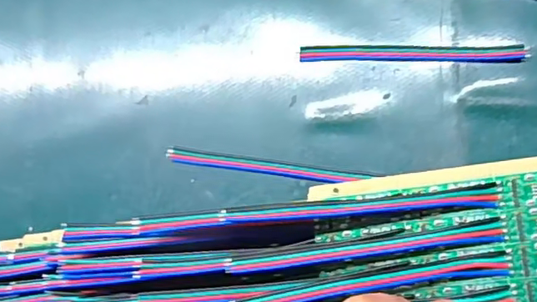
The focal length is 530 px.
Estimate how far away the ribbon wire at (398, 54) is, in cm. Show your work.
Endpoints: (298, 54), (527, 54)
Real span ≈ 9.9 cm
Span in pixels = 527 - 298 = 229 px
Distance from the camera = focal length × real span / span in pixels = 530 × 9.9 / 229 = 22.9 cm
